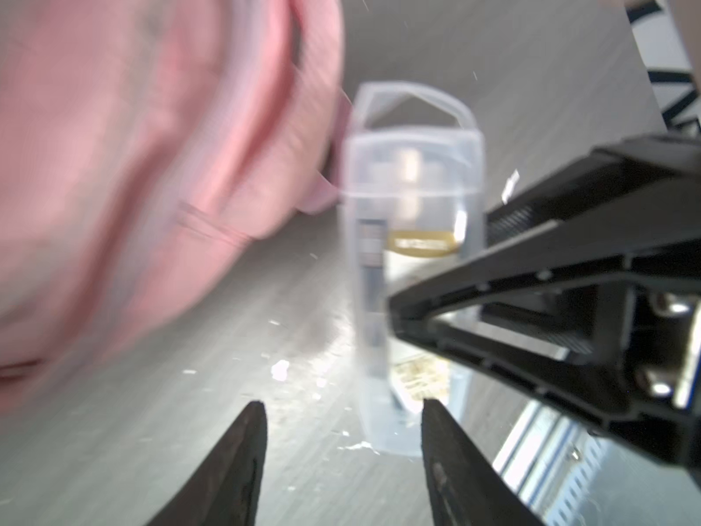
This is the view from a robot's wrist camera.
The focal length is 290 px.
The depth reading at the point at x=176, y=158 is 108 mm.
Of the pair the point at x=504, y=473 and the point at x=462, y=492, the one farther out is the point at x=504, y=473.
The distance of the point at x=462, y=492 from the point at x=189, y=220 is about 117 mm.
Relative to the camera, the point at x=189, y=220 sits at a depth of 112 mm.
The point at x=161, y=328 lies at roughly 151 mm from the camera.
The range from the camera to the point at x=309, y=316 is 186 mm.
